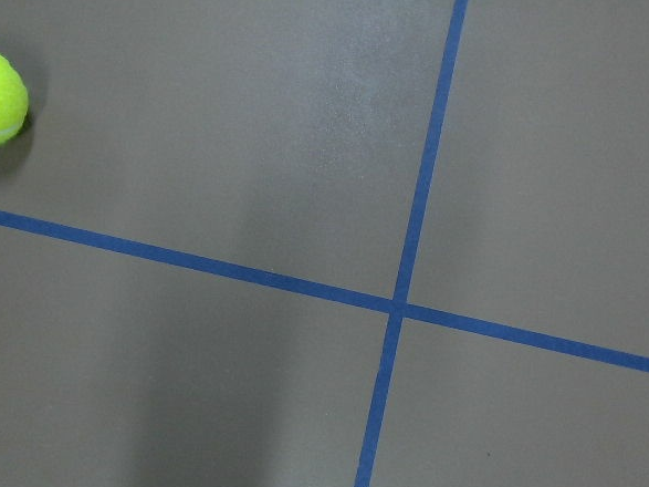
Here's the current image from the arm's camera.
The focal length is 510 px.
Depth estimate for the point at (253, 269), please. Round it.
The depth at the point at (253, 269) is 36cm.
At what distance from the camera does the point at (115, 219) appear? Round it.
Seen from the camera, the point at (115, 219) lies at a depth of 36cm.
Along the viewing direction, how far away is the point at (508, 399)? Round it.
From the viewpoint of this photo, the point at (508, 399) is 36cm away.
